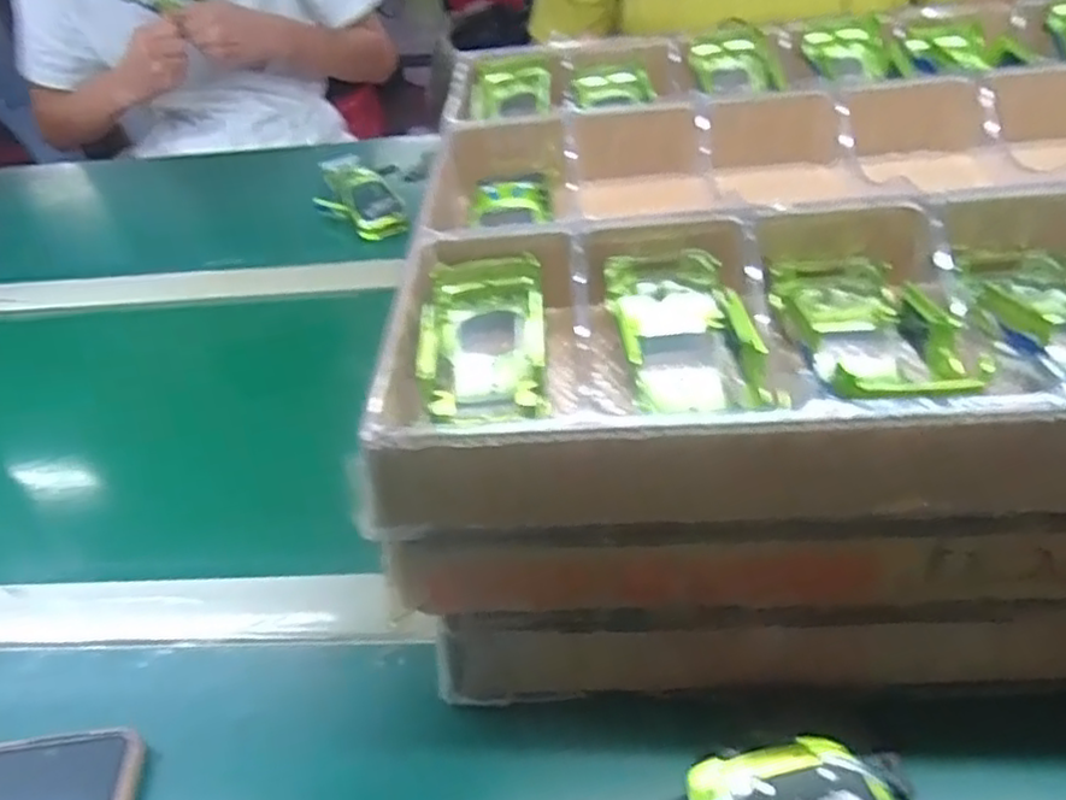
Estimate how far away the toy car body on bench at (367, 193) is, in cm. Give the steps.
Opposite edges: (320, 165), (408, 228)
Physical span ~ 10.5 cm
Span in pixels = sqrt((408 - 320)**2 + (228 - 165)**2) = 108 px
Focal length ~ 790 px
Depth = focal length * physical span / span in pixels = 790 * 10.5 / 108 = 76.8 cm
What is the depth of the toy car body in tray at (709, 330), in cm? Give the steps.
Opposite edges: (606, 262), (790, 405)
Physical span ~ 10.7 cm
Span in pixels = sqrt((790 - 606)**2 + (405 - 262)**2) = 233 px
Depth = focal length * physical span / span in pixels = 790 * 10.7 / 233 = 36.3 cm
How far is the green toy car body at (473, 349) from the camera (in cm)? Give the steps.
Opposite edges: (482, 259), (482, 423)
Physical span ~ 7.7 cm
Span in pixels = 423 - 259 = 164 px
Depth = focal length * physical span / span in pixels = 790 * 7.7 / 164 = 37.1 cm
